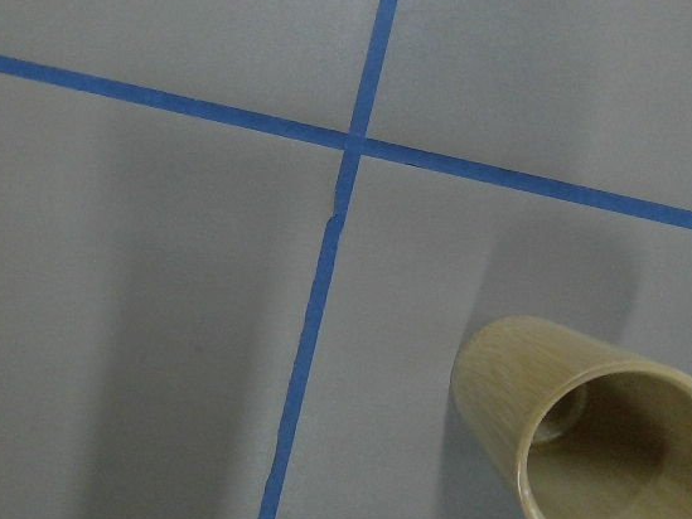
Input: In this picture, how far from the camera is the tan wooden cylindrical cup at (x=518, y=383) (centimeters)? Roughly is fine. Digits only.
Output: 28
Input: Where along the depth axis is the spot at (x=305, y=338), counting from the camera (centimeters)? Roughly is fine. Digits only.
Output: 35
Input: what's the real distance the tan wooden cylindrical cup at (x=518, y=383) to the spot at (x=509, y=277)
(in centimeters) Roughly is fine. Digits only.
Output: 8
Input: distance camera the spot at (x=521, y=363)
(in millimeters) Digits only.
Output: 292
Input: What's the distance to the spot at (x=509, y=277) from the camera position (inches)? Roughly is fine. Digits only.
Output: 14
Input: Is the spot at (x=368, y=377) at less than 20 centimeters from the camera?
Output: Nope.
